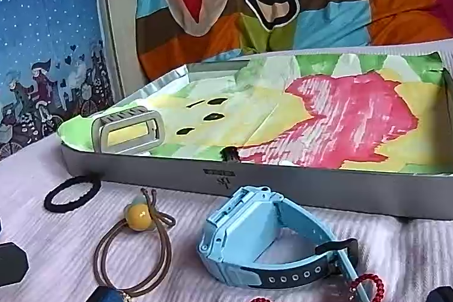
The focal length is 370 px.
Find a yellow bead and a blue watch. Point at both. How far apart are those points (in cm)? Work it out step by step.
Yellow bead: at (139, 216), depth ~ 22.6 cm
Blue watch: at (249, 221), depth ~ 19.5 cm
Gap across the image ~ 7.3 cm
Depth gap = 22.6 - 19.5 = 3.1 cm
Distance = sqrt(gap across the image**2 + depth gap**2) = sqrt(7.3**2 + 3.1**2) = 7.9 cm
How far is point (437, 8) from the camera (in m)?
1.177
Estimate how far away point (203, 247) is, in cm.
18.7
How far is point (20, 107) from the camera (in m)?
0.856
